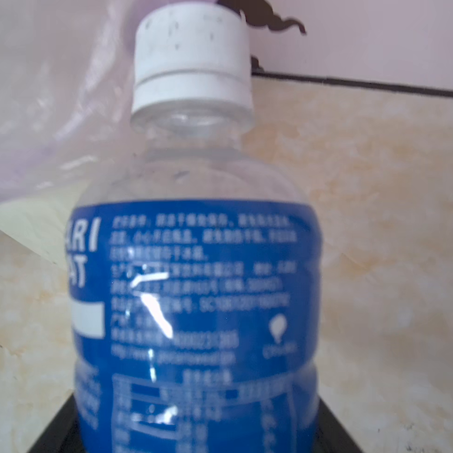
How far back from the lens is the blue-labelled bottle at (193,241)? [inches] 2.0
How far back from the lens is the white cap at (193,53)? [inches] 2.6
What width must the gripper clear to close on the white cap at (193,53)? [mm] 26
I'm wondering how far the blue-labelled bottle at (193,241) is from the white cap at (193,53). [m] 0.039
